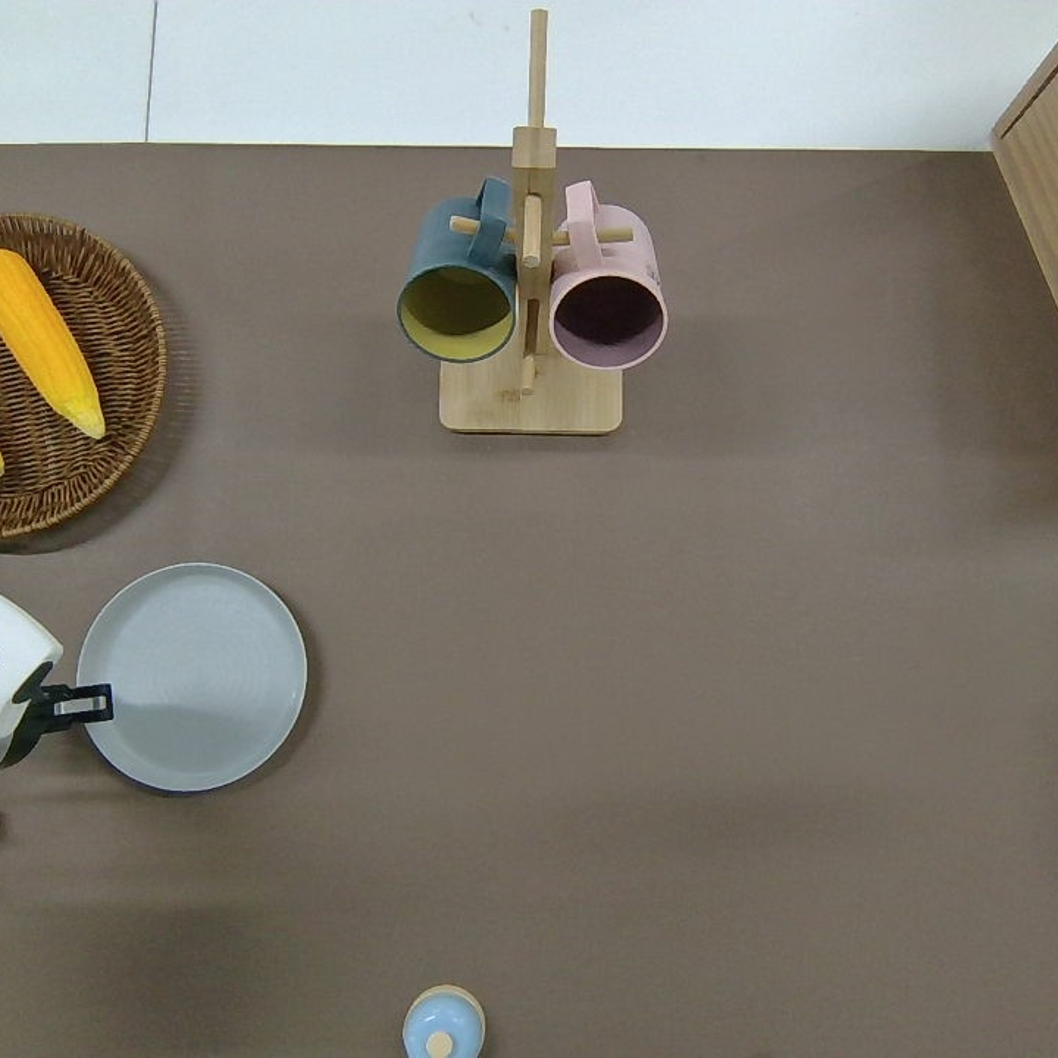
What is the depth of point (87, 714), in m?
0.75
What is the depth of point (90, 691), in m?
0.75
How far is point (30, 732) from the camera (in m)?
0.69
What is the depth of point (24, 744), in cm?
68.9
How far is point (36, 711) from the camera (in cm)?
69.9
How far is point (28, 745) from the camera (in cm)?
69.8
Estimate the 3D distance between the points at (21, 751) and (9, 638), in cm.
10.1
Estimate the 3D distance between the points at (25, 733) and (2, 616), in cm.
9.5
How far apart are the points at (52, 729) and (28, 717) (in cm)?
6.6
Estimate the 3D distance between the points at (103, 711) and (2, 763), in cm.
7.8
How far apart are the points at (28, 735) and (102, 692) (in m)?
0.06
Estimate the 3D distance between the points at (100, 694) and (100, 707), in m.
0.01
